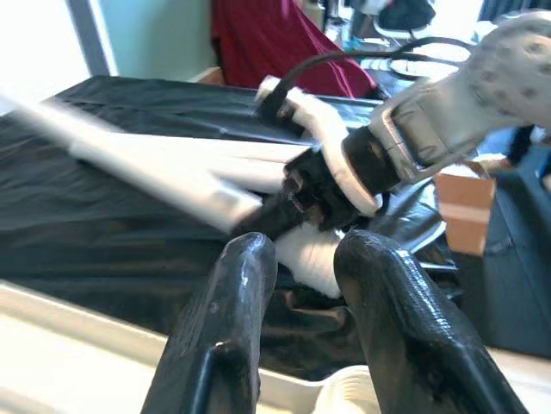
What is the depth separation between the spot at x=491, y=90 and the spot at x=146, y=318, the farther of the two, in inches? Digits only. Answer: 2.2
What depth does the camera see the spot at x=451, y=112 at, in inches? Digits only. Answer: 8.3
Which of the two, the spot at x=5, y=379 or the spot at x=59, y=15, is further from the camera? Answer: spot at x=59, y=15
Find the depth of the spot at x=435, y=84. Answer in inches. Digits only. Answer: 8.4
